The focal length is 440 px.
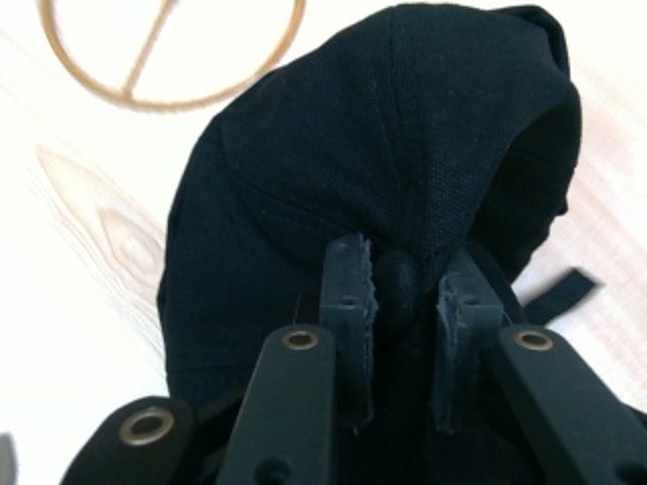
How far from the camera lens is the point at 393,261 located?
93 mm

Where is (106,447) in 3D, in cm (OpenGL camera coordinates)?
(-2.6, -2.5, -5.5)

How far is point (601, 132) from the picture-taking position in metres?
0.249

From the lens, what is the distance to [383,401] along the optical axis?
0.089 metres

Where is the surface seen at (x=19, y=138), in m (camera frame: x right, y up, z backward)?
(-0.174, 0.060, -0.265)

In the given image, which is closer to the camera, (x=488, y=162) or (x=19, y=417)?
(x=488, y=162)

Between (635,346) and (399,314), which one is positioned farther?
(635,346)

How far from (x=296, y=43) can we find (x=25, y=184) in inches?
6.92

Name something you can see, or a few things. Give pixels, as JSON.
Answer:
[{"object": "cap", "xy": [383, 162]}]

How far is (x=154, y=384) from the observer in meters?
0.237

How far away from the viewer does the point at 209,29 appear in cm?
27.1

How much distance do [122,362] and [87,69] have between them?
17.2 cm

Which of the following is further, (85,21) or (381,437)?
(85,21)

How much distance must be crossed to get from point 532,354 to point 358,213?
58mm

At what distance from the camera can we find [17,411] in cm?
23.8

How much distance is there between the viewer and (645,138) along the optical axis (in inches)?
9.70

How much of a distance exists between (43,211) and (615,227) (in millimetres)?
324

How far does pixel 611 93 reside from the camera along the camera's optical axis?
0.828 feet
